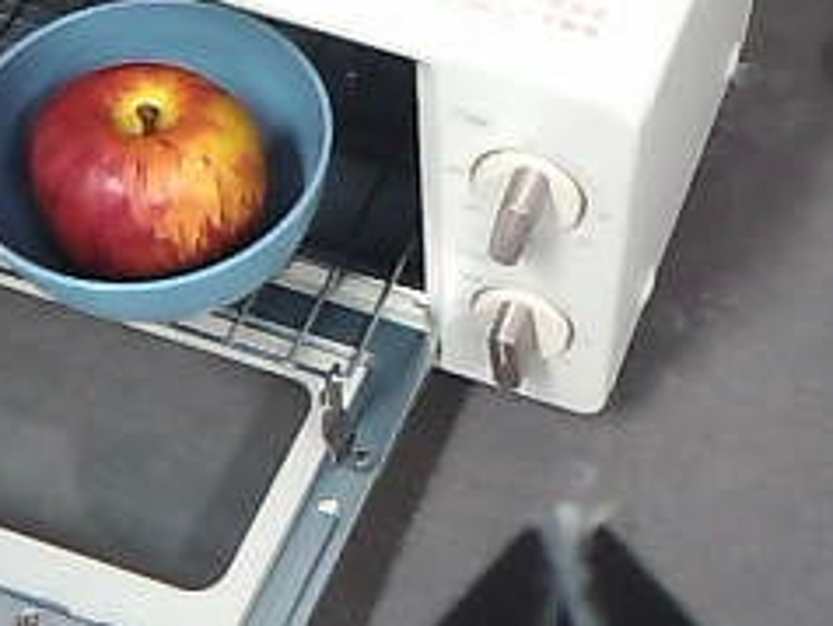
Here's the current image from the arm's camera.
### I'd like the distance from the camera to the apple @ (x=148, y=180). Measure in cm. Digits only.
49.1

### Determine the physical width of the apple @ (x=148, y=180). Measure in cm. Digits only.
7.2

### What's the z-distance of the blue bowl @ (x=250, y=57) from the camera? Measure in cm. Digits only.
54.2

